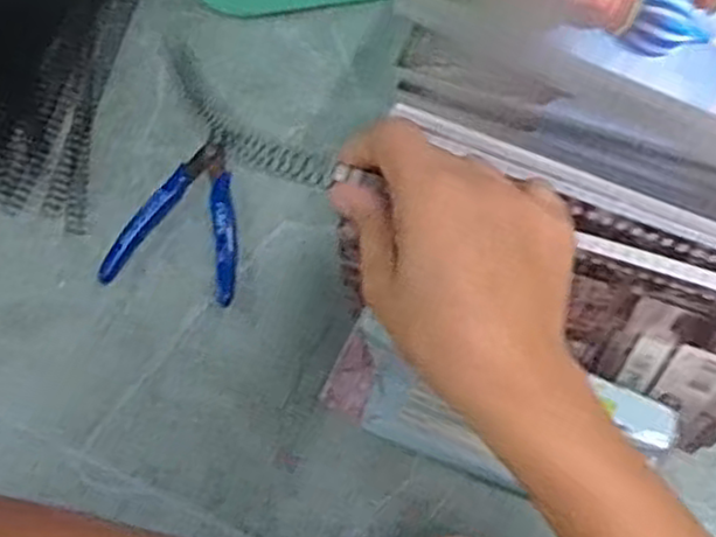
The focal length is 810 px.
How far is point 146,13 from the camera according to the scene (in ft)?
2.007

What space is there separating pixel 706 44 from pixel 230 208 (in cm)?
32.2

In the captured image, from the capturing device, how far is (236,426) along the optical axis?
489 millimetres

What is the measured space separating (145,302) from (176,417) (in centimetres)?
7.9

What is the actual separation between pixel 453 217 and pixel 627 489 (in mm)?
108

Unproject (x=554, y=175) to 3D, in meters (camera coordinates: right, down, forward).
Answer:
(0.082, -0.039, 0.334)

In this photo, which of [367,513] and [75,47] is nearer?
[367,513]

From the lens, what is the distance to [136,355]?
1.692 feet

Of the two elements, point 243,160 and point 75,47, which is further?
point 75,47

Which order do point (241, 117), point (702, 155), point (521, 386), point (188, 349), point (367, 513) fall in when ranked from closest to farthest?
point (521, 386) < point (702, 155) < point (367, 513) < point (188, 349) < point (241, 117)

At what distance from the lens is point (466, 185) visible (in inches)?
11.03

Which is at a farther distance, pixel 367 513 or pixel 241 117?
pixel 241 117

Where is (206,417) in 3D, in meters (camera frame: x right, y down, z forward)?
(-0.091, 0.090, 0.494)

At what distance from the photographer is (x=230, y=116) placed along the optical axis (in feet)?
1.855

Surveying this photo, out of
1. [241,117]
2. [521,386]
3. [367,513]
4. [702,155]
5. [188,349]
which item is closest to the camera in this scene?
[521,386]

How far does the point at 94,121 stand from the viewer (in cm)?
58.3

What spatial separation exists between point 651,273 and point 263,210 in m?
0.290

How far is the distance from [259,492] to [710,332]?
271 mm

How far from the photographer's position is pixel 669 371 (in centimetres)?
35.4

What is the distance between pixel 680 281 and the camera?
309 mm

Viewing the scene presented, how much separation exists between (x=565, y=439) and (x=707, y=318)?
96mm

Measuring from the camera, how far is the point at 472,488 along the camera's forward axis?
456mm

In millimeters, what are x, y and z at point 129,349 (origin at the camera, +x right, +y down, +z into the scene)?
(-143, 51, 518)
